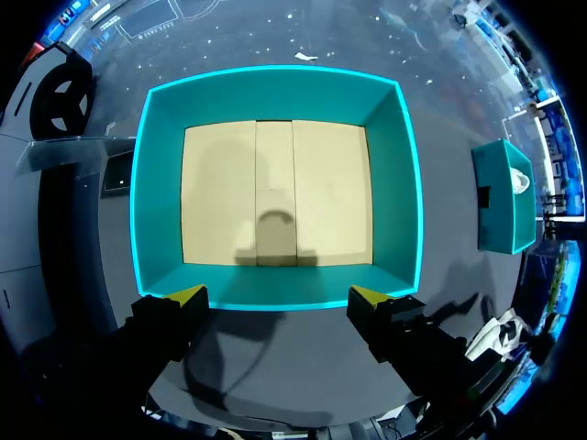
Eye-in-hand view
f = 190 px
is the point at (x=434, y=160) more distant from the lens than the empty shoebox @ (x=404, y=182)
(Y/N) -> Y
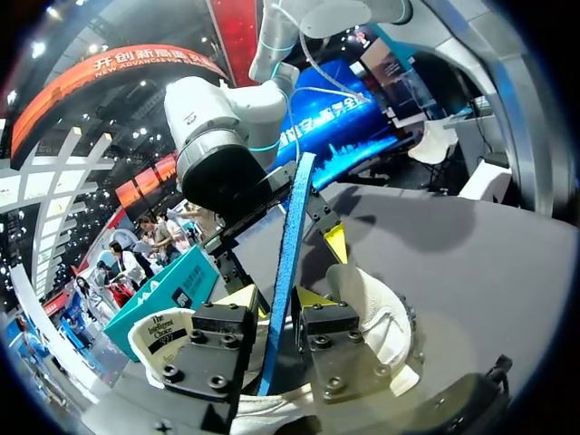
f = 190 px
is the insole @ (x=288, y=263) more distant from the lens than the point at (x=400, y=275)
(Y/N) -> N
